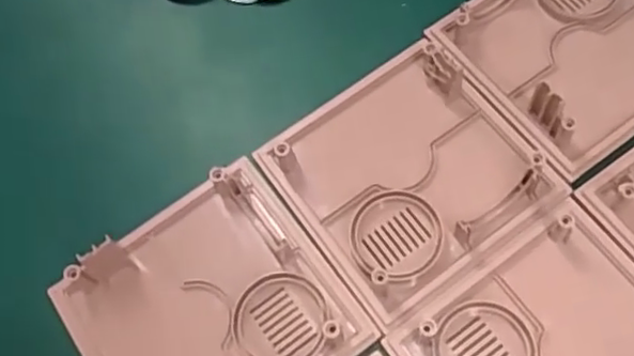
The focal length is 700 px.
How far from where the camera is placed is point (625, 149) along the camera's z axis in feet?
1.054

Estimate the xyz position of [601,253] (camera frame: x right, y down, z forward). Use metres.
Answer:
(0.125, 0.033, 0.304)

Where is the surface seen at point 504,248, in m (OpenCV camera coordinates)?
(0.083, 0.031, 0.310)

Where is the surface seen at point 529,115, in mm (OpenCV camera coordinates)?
(104, -30, 336)

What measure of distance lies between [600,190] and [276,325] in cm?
15.7

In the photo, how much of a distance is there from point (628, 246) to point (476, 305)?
0.072 metres

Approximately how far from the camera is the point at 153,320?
320 mm

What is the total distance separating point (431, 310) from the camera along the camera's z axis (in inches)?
11.87

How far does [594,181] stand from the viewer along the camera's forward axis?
12.45 inches

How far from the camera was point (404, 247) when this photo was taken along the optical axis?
316 millimetres

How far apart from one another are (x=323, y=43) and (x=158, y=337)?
0.201 meters

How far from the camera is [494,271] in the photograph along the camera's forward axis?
304mm

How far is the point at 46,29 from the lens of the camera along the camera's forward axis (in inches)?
22.15

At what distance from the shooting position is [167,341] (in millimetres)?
315

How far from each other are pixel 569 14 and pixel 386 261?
16.0 centimetres

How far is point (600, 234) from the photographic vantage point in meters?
0.307

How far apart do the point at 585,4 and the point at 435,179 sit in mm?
128
